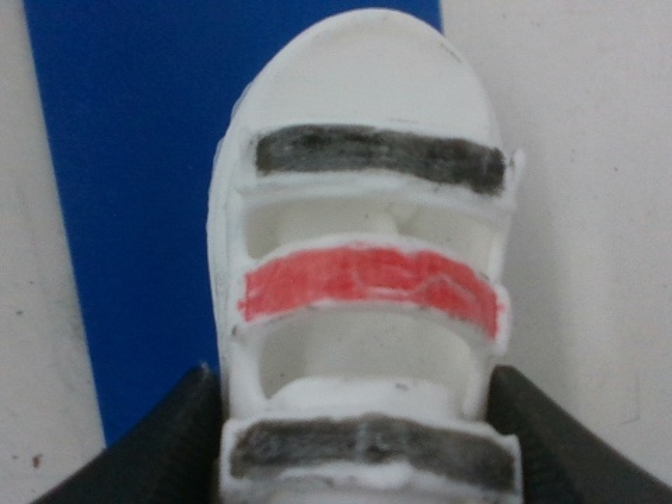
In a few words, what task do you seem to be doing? Picking up or placing a shoe
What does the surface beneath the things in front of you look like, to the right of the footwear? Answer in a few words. Plain, whitish, slightly marked surface
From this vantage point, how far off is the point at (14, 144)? 13.6 centimetres
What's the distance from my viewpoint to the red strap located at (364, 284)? 9.0 centimetres
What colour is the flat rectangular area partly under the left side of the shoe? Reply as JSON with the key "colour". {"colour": "blue"}
